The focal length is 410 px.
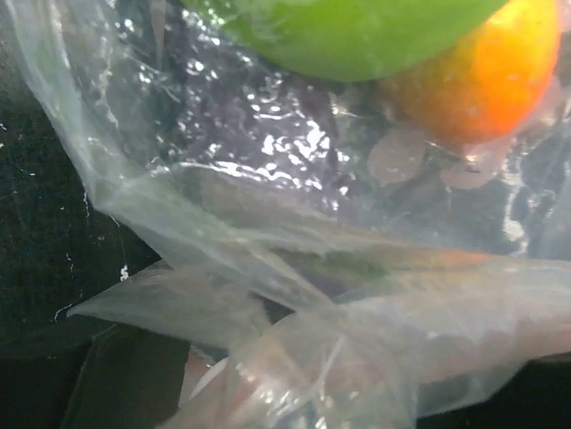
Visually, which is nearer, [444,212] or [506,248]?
[444,212]

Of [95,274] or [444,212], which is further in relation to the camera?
[444,212]

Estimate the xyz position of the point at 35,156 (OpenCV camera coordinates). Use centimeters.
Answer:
(-7.7, -1.8, 12.5)

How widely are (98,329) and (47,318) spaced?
0.075m

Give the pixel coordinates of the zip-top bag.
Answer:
[320,299]

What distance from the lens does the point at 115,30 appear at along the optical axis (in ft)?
0.427

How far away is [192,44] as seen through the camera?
0.139 m

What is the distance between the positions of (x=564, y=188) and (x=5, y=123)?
0.961ft

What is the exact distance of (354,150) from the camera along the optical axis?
17.9 centimetres

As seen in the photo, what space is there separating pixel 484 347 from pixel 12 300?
140 millimetres

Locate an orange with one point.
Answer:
(479, 73)

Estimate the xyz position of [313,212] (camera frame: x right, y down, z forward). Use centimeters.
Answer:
(1.2, -0.1, 17.9)

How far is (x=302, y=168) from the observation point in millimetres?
172

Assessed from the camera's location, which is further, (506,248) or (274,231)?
(506,248)

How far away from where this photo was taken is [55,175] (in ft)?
0.423

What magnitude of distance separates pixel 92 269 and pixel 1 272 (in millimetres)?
27

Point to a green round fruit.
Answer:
[347,26]

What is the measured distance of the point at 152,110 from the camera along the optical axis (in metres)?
0.142

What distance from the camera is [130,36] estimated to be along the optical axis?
0.132 m

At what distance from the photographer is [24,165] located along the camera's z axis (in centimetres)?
12.4
